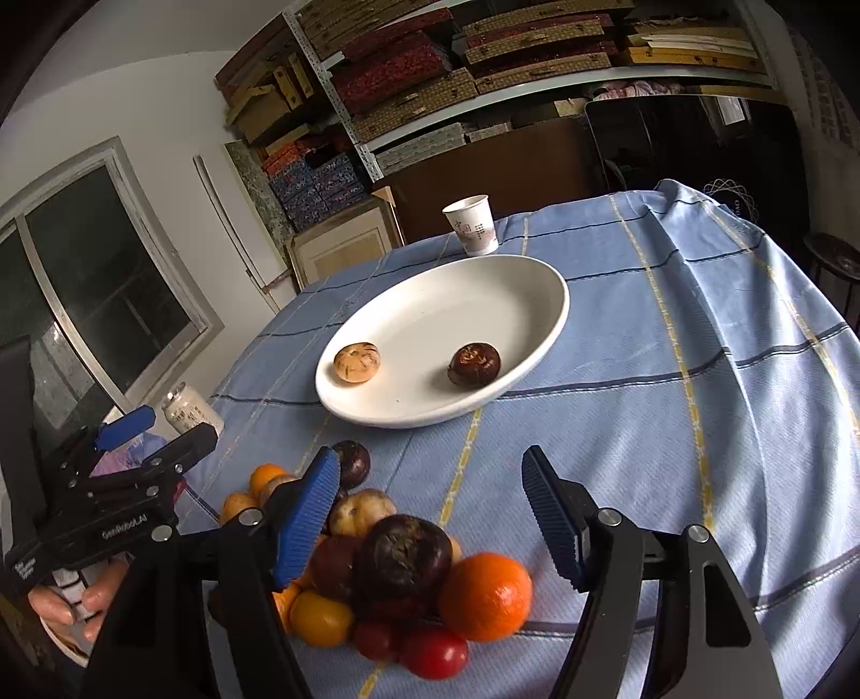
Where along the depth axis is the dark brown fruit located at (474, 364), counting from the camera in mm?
243

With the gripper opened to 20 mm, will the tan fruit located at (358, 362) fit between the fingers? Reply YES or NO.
NO

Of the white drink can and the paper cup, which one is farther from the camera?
paper cup

